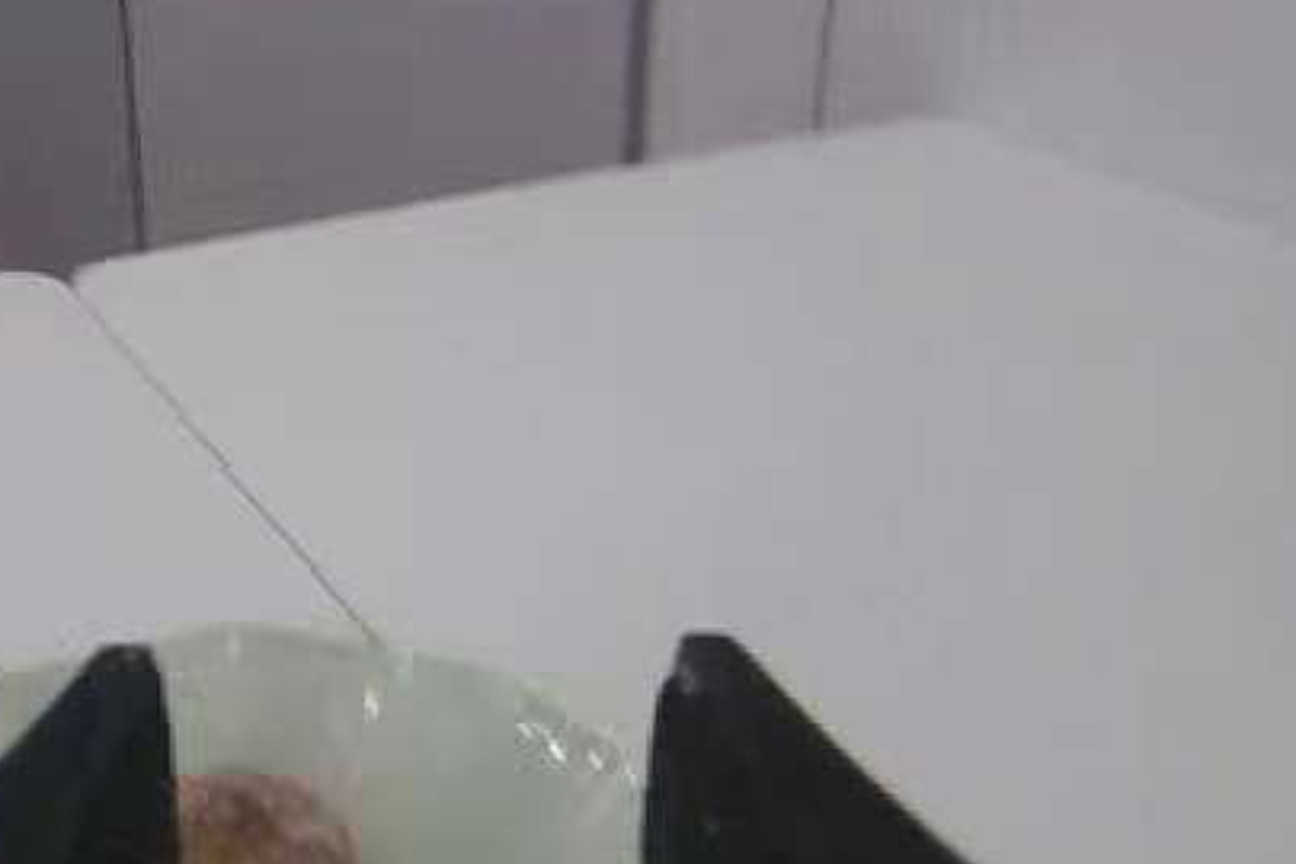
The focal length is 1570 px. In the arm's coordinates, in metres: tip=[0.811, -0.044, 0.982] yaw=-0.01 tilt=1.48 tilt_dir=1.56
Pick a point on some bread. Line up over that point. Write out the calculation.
Bread: at (267, 862)
Where the gripper would land: below the image
Error right in the image ≈ -0.013 m
Error up in the image ≈ 0.146 m
Image right, in the arm's axes = (cos(yaw), sin(yaw)) = (cos(-0.01), sin(-0.01)) = (1.000, -0.010)
Image up, in the arm's axes = (-sin(yaw), cos(yaw)) = (0.010, 1.000)
Move = error right * image right + error up * image up = -0.013 * (1.000, -0.010) + 0.146 * (0.010, 1.000) = (-0.012, 0.146) m
New position = tip + move = (0.811, -0.044) + (-0.012, 0.146) = (0.799, 0.102) m
Distance to move = sqrt((-0.012)^2 + 0.146^2) = 0.146 m
Lined up before moving (within 0.02 m)? 0.146 >= 0.02, so no
